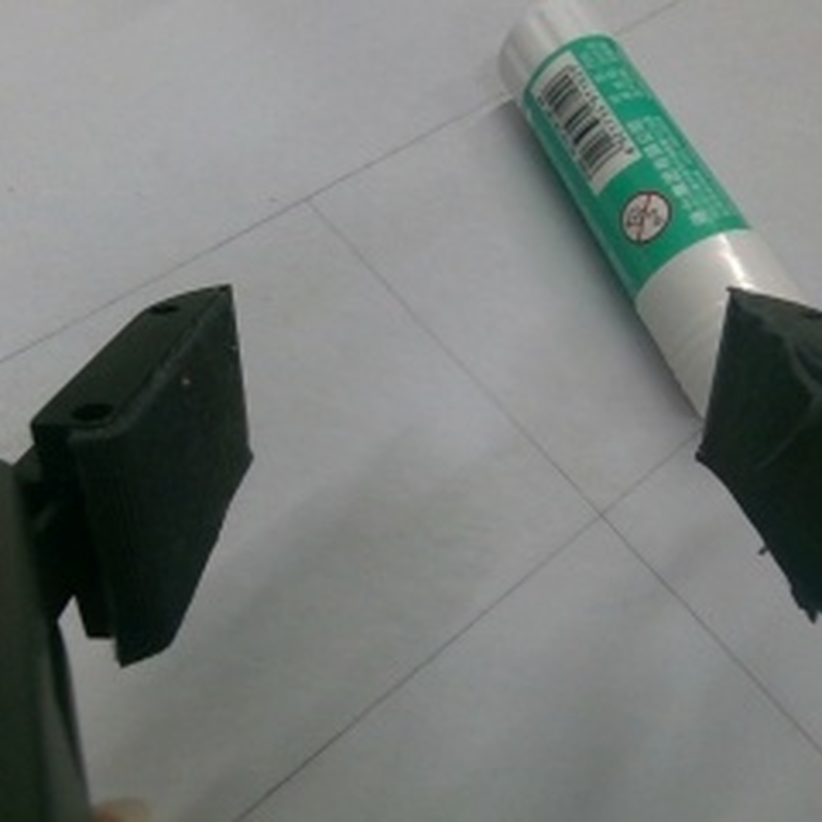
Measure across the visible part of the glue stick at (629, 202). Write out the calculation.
Physical span ≈ 2.4 cm
Edges: (590, 227), (700, 158)
Span in the image = sqrt((700 - 590)^2 + (227 - 158)^2) = 130 px
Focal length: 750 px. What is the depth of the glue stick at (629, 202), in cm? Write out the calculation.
Distance = focal length * physical span / span in the image = 750 * 2.4 / 130 = 13.8 cm
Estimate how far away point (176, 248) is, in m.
0.155
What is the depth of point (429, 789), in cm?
11.1
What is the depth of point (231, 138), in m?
0.171
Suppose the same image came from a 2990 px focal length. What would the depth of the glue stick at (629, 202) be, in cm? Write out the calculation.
Distance = focal length * physical span / span in the image = 2990 * 2.4 / 130 = 55.2 cm
